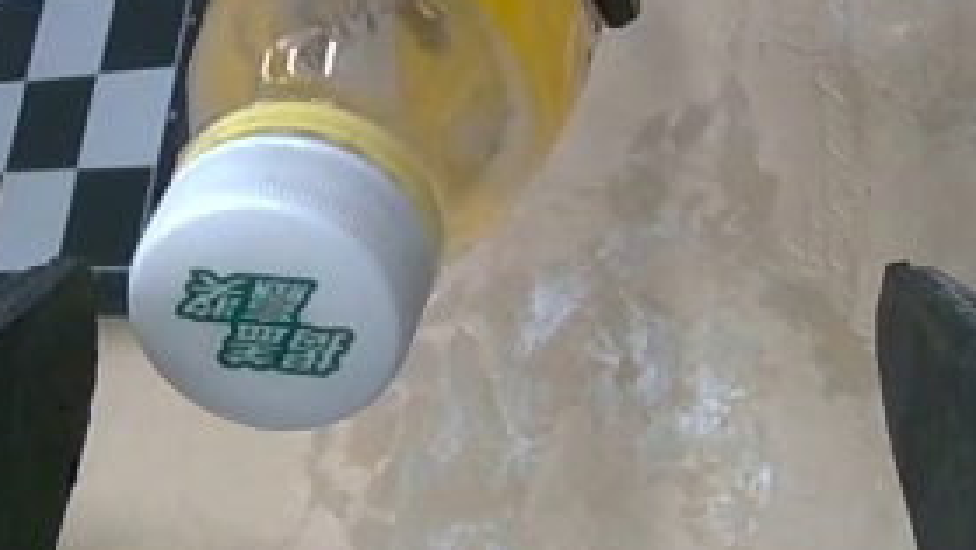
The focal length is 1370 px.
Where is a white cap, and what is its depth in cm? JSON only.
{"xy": [281, 271], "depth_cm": 14.0}
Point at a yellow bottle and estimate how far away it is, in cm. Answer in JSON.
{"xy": [390, 61], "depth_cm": 16.7}
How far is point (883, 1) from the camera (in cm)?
38.8
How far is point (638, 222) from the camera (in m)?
0.40
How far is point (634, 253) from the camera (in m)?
0.39
